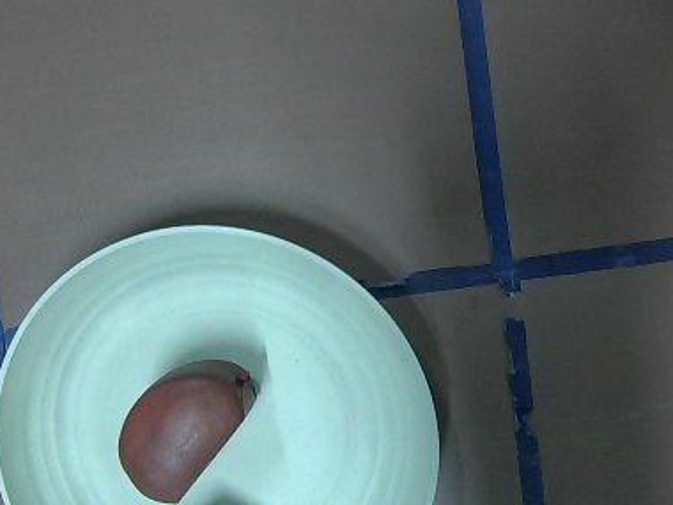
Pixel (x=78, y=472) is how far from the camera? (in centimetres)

About 40.5 centimetres

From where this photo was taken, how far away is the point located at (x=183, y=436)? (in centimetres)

About 35.4 centimetres

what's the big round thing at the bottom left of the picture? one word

plate

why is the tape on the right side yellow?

the tape there is actually blue, not yellow.

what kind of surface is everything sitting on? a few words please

a flat brownish-grey surface

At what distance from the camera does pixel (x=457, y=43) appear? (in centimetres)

About 37.5 centimetres

